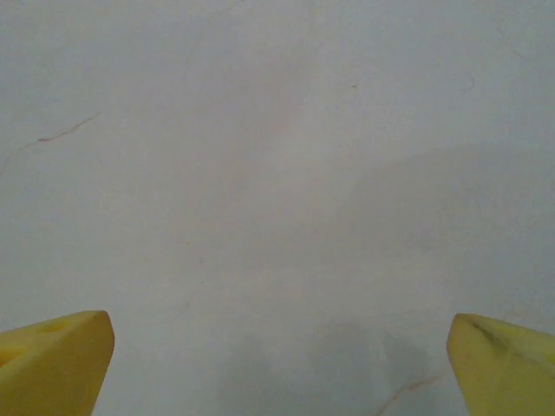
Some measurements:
depth at pixel column 148, row 347 (centimetres)	16.9
viewer distance to pixel column 114, row 242 (centimetres)	19.5
pixel column 202, row 220 distance from lens (centimetres)	19.1
range delta pixel column 120, row 62 minus pixel column 229, row 198 (centimetres)	5.6
